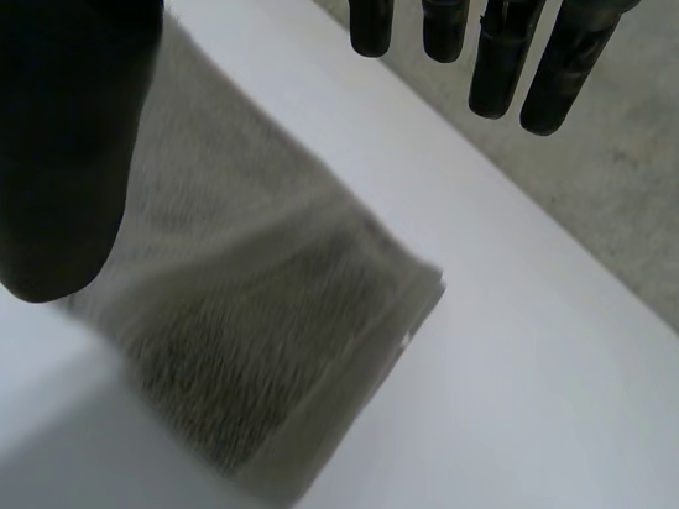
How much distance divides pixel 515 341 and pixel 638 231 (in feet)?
1.084

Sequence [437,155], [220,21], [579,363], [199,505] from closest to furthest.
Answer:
[199,505], [579,363], [220,21], [437,155]

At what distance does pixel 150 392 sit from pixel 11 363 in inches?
1.84

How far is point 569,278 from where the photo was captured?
1.653ft

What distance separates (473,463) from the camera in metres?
0.252

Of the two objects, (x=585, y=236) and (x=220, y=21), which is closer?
(x=220, y=21)

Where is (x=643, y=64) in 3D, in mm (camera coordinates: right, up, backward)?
(330, 206, -509)

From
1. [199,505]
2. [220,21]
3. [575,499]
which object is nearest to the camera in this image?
[199,505]

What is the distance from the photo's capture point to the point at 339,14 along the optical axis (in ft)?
2.138

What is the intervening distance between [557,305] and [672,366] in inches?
7.24

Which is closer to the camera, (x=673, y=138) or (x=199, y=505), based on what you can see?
(x=199, y=505)

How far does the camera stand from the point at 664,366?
1.605 feet

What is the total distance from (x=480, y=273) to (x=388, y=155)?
0.478 feet

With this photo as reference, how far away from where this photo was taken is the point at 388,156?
46.0cm

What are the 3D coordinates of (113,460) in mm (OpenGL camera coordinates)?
(-76, -69, -167)

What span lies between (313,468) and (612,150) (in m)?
0.523

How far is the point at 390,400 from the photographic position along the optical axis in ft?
0.818

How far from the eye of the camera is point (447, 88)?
619mm

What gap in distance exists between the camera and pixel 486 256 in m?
0.429

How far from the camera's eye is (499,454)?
0.874 feet

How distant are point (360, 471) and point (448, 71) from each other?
0.530 meters

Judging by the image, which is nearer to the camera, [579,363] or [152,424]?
[152,424]

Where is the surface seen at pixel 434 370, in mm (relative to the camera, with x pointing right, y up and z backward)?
(55, -67, -283)
